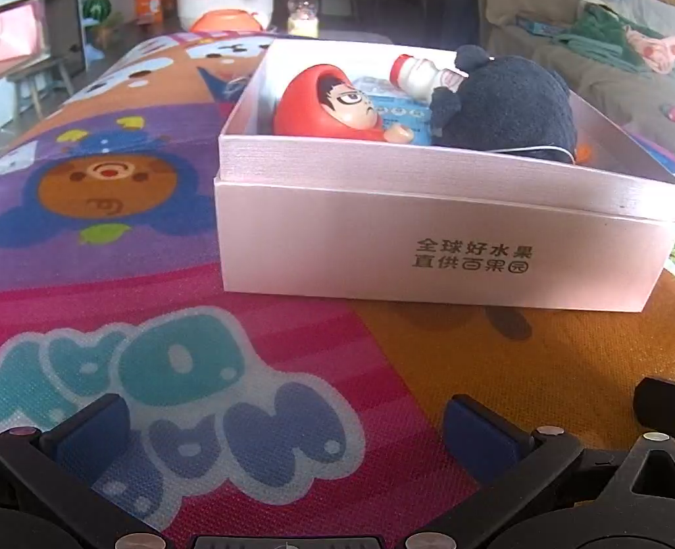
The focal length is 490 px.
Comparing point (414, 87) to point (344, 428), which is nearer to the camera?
point (344, 428)

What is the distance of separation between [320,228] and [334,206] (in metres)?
0.011

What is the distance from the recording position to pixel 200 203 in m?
0.254

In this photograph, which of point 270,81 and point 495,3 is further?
point 495,3

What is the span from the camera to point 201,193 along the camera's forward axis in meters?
0.263

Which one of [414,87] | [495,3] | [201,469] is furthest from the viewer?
[495,3]

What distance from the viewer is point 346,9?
3914 millimetres

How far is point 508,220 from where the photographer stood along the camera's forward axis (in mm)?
178

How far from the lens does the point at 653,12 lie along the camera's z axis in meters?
1.468

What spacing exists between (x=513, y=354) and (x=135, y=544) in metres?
0.159

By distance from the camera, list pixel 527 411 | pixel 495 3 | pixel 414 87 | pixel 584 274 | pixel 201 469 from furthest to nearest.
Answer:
pixel 495 3, pixel 414 87, pixel 584 274, pixel 527 411, pixel 201 469

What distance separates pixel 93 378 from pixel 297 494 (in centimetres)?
8.2

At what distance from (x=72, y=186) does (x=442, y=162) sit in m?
0.207

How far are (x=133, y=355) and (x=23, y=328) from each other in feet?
0.159

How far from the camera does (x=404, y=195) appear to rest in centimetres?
17.3

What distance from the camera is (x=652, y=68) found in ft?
4.082

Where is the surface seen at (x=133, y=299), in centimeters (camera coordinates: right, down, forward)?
(-8.3, 1.0, 18.9)

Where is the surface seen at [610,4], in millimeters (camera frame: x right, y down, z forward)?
(1184, -1123, 1607)

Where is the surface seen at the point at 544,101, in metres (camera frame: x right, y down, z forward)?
(0.104, -0.085, 0.217)

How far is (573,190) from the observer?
173 mm

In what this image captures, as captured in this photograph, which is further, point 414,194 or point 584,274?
point 584,274

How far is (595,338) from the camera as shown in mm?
193
